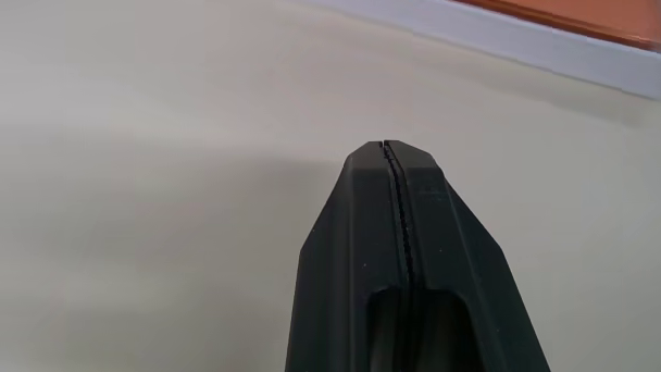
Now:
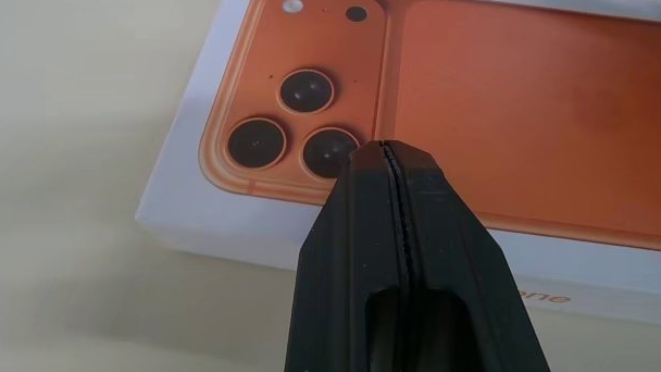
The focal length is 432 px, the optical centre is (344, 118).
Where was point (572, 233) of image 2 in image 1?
out of view
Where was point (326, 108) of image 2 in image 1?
out of view
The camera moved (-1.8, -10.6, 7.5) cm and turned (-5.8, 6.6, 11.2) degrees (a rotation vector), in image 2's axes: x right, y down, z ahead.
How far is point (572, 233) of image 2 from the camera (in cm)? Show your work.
Same point in image 1: out of view, so can't triangulate
Depth by eye ≈ 10.0 cm
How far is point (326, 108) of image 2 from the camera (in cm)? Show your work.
Same point in image 1: out of view, so can't triangulate
Depth by eye ≈ 11.6 cm
